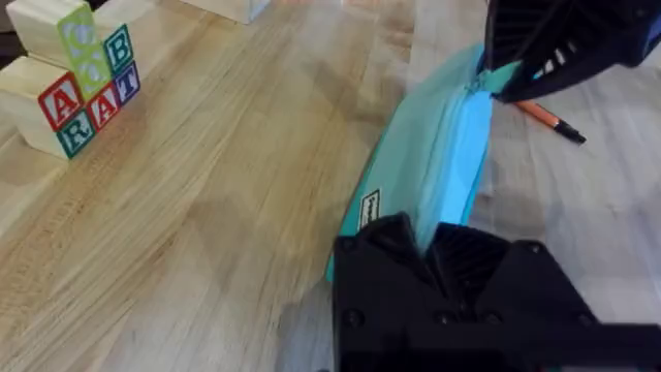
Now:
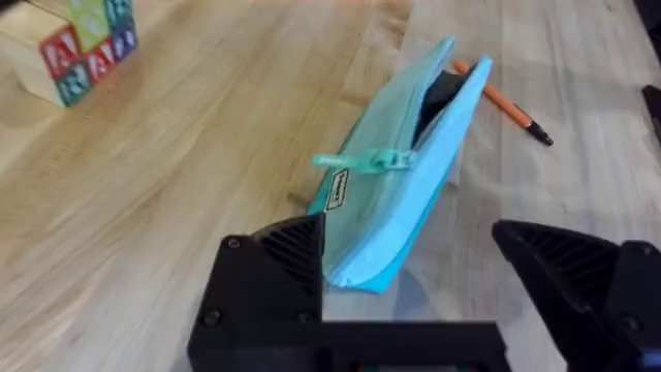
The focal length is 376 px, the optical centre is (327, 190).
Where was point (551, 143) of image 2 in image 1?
[583, 140]
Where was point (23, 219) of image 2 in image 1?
[27, 284]
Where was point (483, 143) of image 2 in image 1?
[512, 149]
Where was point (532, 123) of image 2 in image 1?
[559, 121]
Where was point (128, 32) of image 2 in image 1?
[130, 75]
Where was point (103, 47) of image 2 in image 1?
[106, 92]
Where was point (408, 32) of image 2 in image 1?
[414, 44]
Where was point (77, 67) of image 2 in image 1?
[80, 116]
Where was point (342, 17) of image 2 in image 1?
[345, 37]
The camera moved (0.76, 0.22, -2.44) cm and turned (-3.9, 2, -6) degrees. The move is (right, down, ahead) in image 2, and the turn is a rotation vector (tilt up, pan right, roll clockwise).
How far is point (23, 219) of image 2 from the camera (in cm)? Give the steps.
In image 1: (27, 284)
Lens distortion: small
Without the rotation = (27, 284) rotated by (3.9, -2, 6) degrees = (2, 227)
Disparity in x = 2 - 23 = -21 px
Pixels from centre = 2 - 327 = -325 px
Depth = (focal length * move right - pixels from centre * move ahead) / disparity = (376 * 0.76 - (-325) * (-2.44)) / (-21) = (285.76 - 793) / (-21) = -507.24 / (-21) = 24.2 cm
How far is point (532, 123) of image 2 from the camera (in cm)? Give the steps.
In image 1: (559, 121)
Lens distortion: small
Without the rotation = (559, 121) rotated by (3.9, -2, 6) degrees = (551, 120)
Disparity in x = 551 - 532 = 19 px
Pixels from centre = 551 - 327 = 224 px
Depth = (focal length * move right - pixels from centre * move ahead) / disparity = (376 * 0.76 - 224 * (-2.44)) / 19 = (285.76 - (-546.56)) / 19 = 832.32 / 19 = 43.8 cm
